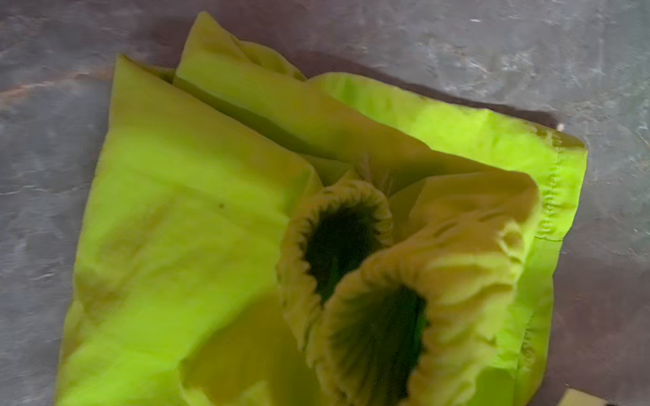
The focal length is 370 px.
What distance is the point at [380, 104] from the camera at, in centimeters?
Around 23.5 centimeters
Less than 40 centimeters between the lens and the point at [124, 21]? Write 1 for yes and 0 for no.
1
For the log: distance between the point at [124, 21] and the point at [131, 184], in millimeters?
Around 94 millimeters
